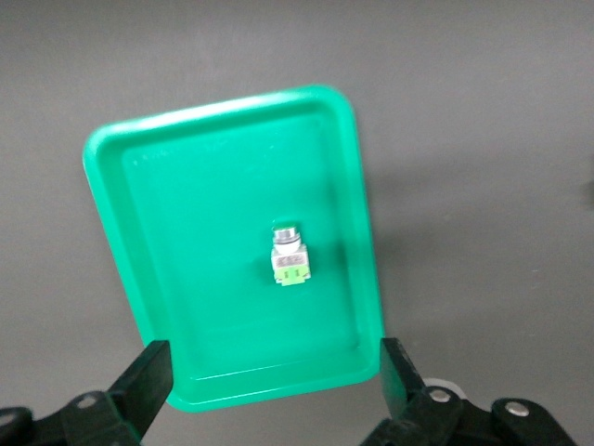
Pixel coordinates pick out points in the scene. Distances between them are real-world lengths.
The distance from the spot at (257, 282) to the spot at (471, 255) is 9.9 inches.
From the viewpoint of this photo, the spot at (272, 219) is 15.6 inches away.
The segment joining the spot at (217, 295) and the spot at (216, 273) has a length of 1.1 inches.
Along the optical axis, the spot at (257, 282) lies beyond the spot at (109, 197) by 2.3 inches.
